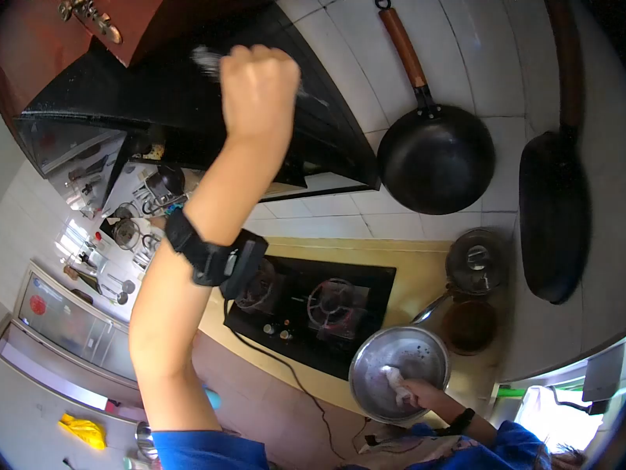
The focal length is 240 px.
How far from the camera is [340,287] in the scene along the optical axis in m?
0.839

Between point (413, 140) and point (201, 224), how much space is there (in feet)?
1.335

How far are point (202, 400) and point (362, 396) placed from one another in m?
0.580

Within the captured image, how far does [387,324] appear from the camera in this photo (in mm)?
707

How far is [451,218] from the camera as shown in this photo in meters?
0.669

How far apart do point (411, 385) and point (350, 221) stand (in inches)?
23.74

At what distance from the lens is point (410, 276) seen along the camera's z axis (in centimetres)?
79.3

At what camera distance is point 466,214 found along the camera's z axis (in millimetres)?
617

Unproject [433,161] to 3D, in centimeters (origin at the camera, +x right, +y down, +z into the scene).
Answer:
(24.0, -14.4, 41.7)

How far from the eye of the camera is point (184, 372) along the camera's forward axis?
0.548ft

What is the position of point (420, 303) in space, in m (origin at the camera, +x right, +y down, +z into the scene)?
(0.359, 0.223, 0.719)

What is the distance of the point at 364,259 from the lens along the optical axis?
35.49 inches

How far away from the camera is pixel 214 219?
0.171 meters

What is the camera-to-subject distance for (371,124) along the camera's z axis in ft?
1.626

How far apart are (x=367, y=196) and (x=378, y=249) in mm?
208

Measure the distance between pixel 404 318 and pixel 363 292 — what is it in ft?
0.583

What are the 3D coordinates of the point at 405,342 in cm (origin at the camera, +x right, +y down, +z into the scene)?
(28.0, 31.7, 62.7)

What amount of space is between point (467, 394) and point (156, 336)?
73.9cm
